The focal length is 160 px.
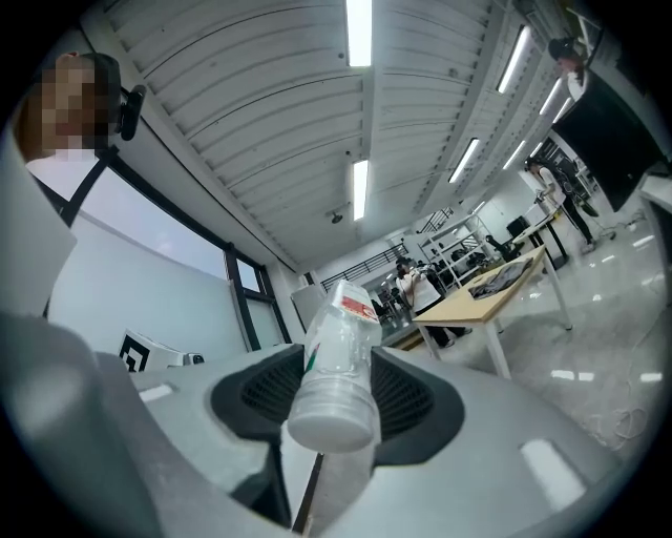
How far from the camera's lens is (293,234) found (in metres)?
2.955

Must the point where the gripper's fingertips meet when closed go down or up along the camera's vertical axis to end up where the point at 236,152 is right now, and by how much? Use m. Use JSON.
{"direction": "up", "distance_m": 1.259}

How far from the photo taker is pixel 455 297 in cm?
134.7

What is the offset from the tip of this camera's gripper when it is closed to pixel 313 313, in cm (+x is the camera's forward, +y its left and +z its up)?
(234.7, 36.6, -66.4)

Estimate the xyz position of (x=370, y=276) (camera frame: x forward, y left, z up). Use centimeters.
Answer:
(705.3, -150.4, -37.3)

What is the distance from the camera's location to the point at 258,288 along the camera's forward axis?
2448mm

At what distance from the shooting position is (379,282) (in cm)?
703.1

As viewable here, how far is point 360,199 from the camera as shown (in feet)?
7.498

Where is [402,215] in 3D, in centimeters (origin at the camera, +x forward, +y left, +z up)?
(428.7, -191.3, 153.4)

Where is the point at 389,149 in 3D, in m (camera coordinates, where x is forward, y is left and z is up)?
(2.057, -0.810, 1.848)

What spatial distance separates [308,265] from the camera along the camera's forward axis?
4.041 m

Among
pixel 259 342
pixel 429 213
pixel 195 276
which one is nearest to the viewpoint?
pixel 195 276

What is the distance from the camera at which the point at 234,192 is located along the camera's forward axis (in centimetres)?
164.7

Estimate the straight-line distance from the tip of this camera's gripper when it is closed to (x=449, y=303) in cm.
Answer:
160.5

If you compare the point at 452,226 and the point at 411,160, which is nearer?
the point at 411,160

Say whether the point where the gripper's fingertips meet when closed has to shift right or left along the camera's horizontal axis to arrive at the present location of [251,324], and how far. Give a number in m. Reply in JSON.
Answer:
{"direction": "left", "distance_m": 0.960}

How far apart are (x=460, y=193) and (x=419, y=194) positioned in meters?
1.804

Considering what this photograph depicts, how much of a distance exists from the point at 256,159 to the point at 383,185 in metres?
2.291

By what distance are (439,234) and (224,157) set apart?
4.553 meters

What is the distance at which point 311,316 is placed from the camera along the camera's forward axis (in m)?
2.440

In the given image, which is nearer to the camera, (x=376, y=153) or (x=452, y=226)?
(x=376, y=153)

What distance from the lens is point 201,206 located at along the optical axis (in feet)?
4.353

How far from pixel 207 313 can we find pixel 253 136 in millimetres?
1776

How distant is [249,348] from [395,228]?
442.0 cm

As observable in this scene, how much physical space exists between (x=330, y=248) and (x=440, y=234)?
9.707 ft

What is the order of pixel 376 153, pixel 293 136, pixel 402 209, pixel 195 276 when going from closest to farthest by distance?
pixel 195 276, pixel 293 136, pixel 376 153, pixel 402 209

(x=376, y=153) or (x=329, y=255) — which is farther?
(x=329, y=255)
